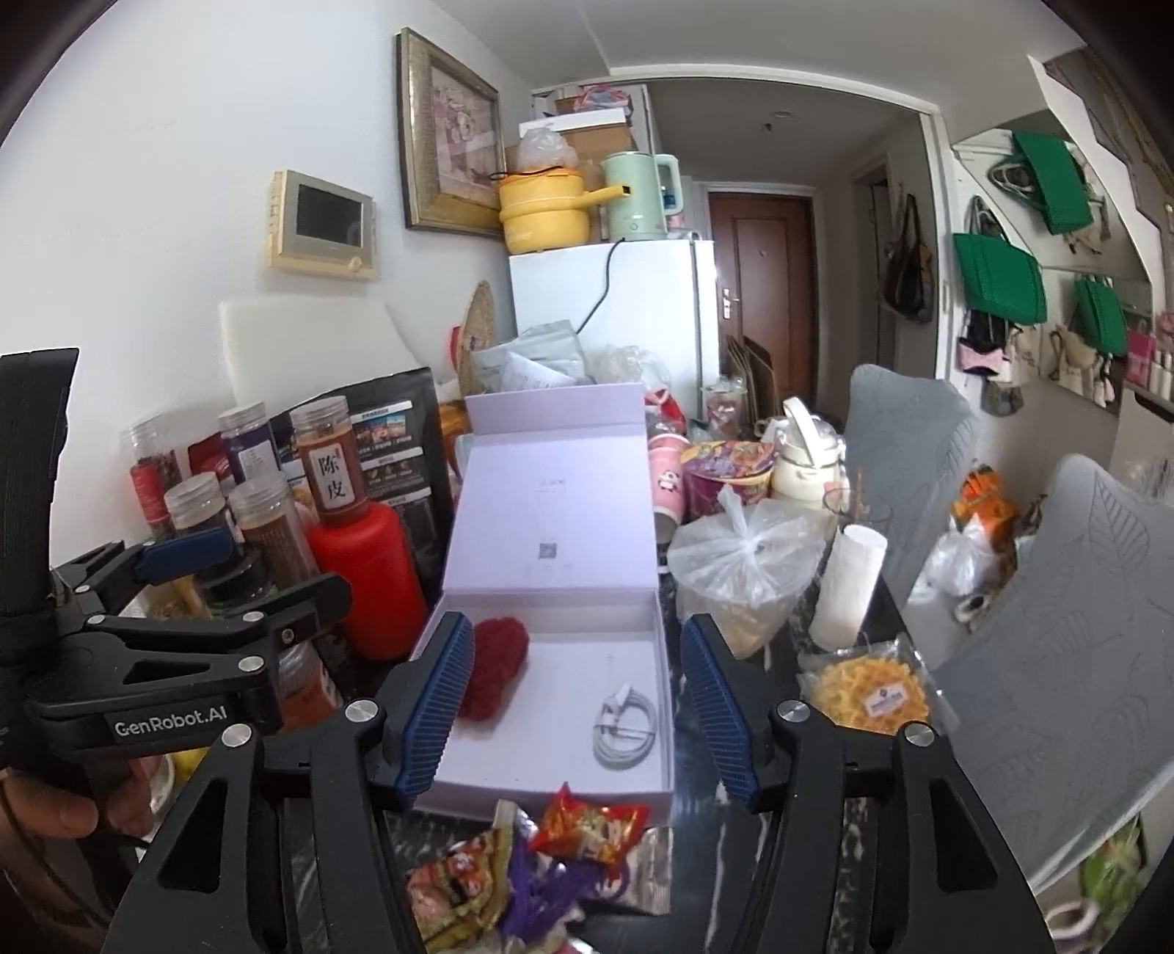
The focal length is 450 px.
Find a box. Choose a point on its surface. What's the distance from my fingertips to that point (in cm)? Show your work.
Where the fingertips would meet: at (580, 626), depth ≈ 12.9 cm
Box: at (552, 531), depth ≈ 47.9 cm
Forward = object depth − fingertip depth = 47.9 − 12.9 = 35.0 cm
Right of the fingertips ≈ -2.8 cm
Down from the fingertips ≈ -0.5 cm
Total distance = √(forward² + right² + down²) = √(35.0² + (-2.8)² + (-0.5)²) = 35.1 cm
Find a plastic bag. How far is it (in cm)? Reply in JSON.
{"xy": [739, 564], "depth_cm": 38.4}
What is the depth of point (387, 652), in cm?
43.1
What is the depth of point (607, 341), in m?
1.05
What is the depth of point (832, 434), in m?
0.51
